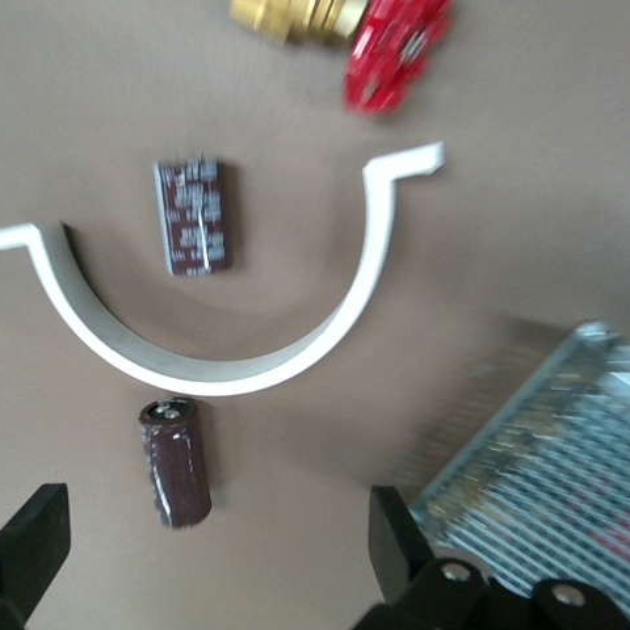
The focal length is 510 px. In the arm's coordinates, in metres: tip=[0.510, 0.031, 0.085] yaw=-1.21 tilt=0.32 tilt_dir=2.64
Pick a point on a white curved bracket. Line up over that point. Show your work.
White curved bracket: at (175, 373)
Spot straight below the gripper: (275, 392)
Gap right in the picture ≈ -0.045 m
Gap up in the picture ≈ 0.013 m
Picture right, in the arm's axes = (cos(yaw), sin(yaw)) = (cos(-1.21), sin(-1.21)) = (0.353, -0.936)
Picture up, in the arm's axes = (-sin(yaw), cos(yaw)) = (0.936, 0.353)
Move = gap right × picture right + gap up × picture up = -0.045 × (0.353, -0.936) + 0.013 × (0.936, 0.353) = (-0.004, 0.047) m
New position = tip + move = (0.510, 0.031) + (-0.004, 0.047) = (0.506, 0.078) m
Distance to move = √((-0.004)² + 0.047²) = 0.047 m
Already lined up (within 0.02 m)? 0.047 ≥ 0.02, so no
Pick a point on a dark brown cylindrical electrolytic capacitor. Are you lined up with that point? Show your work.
Dark brown cylindrical electrolytic capacitor: at (172, 439)
Spot straight below the gripper: (275, 392)
Gap right in the picture ≈ -0.049 m
Gap up in the picture ≈ -0.021 m
Picture right, in the arm's axes = (cos(yaw), sin(yaw)) = (cos(-1.21), sin(-1.21)) = (0.353, -0.936)
Picture up, in the arm's axes = (-sin(yaw), cos(yaw)) = (0.936, 0.353)
Move = gap right × picture right + gap up × picture up = -0.049 × (0.353, -0.936) + (-0.021) × (0.936, 0.353) = (-0.037, 0.038) m
New position = tip + move = (0.510, 0.031) + (-0.037, 0.038) = (0.473, 0.069) m
Distance to move = √((-0.037)² + 0.038²) = 0.053 m
Lined up (within 0.02 m)? 0.053 ≥ 0.02, so no
